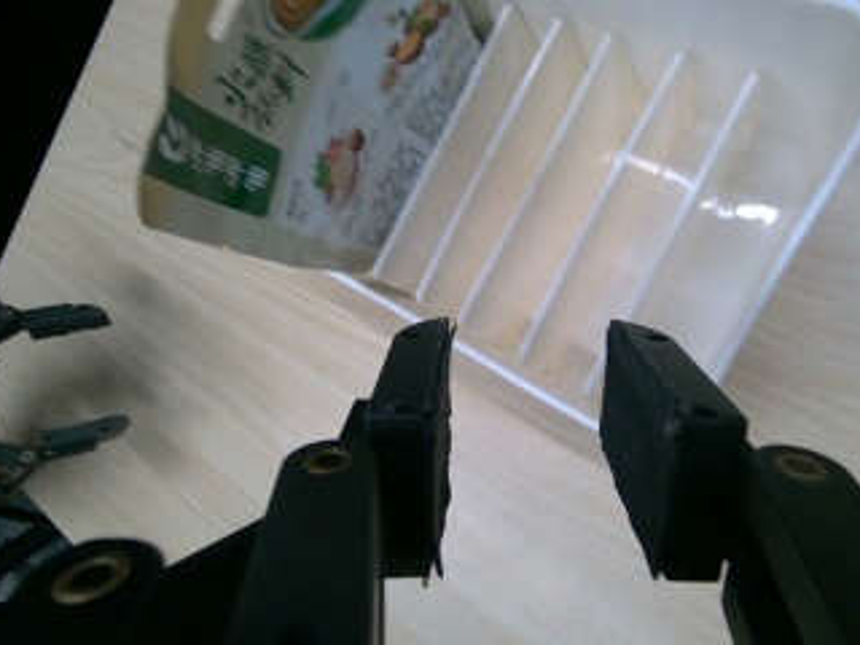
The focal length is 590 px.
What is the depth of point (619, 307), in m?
0.257
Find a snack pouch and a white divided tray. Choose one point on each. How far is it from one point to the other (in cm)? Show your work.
Snack pouch: pixel (310, 103), depth ≈ 18.7 cm
White divided tray: pixel (662, 119), depth ≈ 22.6 cm
Offset in the image plane ≈ 12.6 cm
Depth offset = 22.6 − 18.7 = 3.9 cm
Distance = √(offset in the image plane² + depth offset²) = √(12.6² + 3.9²) = 13.2 cm
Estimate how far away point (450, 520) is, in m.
0.280
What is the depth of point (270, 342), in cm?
33.8
